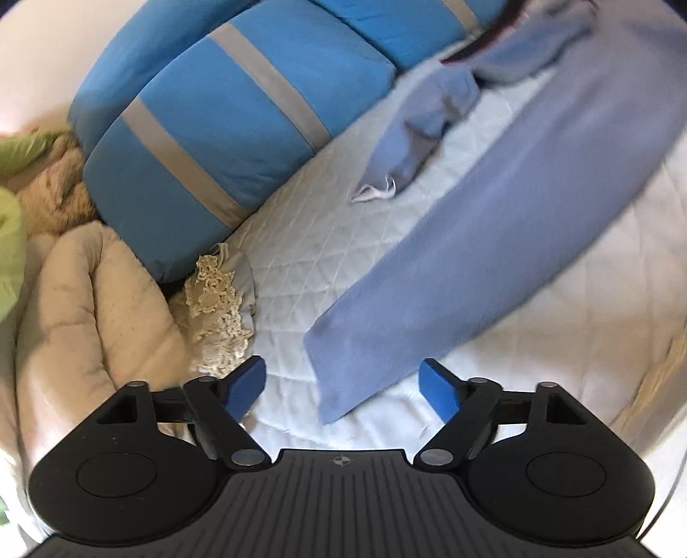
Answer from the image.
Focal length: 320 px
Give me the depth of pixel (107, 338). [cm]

35.0 cm

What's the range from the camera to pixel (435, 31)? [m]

0.429 m

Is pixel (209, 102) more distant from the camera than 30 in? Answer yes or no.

no

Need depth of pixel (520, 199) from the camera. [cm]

20.1 cm

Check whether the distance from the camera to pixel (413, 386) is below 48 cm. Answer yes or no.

yes

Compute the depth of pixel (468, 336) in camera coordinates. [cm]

18.3 cm

